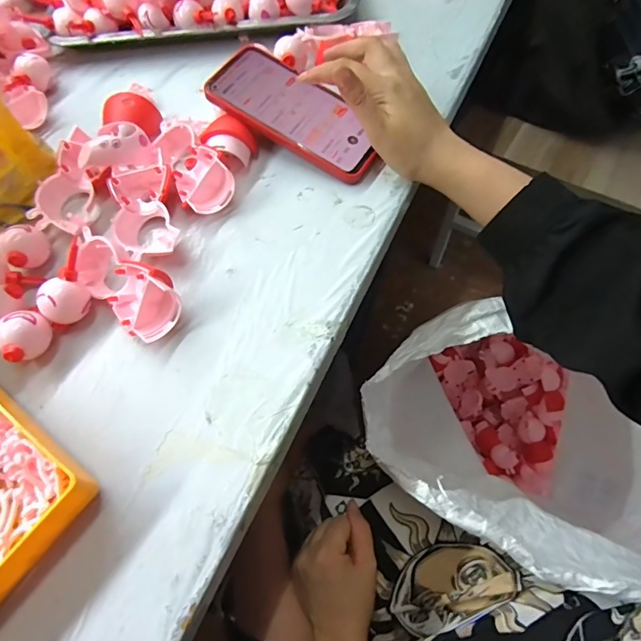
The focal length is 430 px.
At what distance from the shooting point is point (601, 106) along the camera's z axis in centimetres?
72.4

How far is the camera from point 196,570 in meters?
0.258

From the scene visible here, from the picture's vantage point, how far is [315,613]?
15.25 inches

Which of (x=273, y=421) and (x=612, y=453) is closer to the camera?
(x=273, y=421)

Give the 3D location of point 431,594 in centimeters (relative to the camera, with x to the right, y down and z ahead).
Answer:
(9.9, 24.3, 38.6)

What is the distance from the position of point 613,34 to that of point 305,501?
32.34 inches

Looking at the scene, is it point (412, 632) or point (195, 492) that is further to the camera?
point (412, 632)

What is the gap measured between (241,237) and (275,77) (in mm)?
165

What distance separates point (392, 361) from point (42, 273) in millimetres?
312

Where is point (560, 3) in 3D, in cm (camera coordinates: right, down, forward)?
(37.9, -50.1, 68.6)

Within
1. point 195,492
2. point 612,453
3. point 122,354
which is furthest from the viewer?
point 612,453

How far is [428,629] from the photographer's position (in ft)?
1.243

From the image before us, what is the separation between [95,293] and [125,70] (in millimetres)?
287

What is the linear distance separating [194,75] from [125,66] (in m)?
0.073

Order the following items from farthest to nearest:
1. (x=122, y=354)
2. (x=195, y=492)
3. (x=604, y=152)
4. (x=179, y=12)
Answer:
(x=604, y=152), (x=179, y=12), (x=122, y=354), (x=195, y=492)

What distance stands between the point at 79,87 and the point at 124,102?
117 mm

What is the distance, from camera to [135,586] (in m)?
0.257

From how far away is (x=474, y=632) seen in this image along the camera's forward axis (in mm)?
340

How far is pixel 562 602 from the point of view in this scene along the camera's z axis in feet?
1.115

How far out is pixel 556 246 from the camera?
13.05 inches

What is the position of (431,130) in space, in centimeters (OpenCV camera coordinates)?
(8.9, -15.3, 35.2)

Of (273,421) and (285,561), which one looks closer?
(273,421)

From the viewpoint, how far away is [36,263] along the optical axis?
1.159 ft
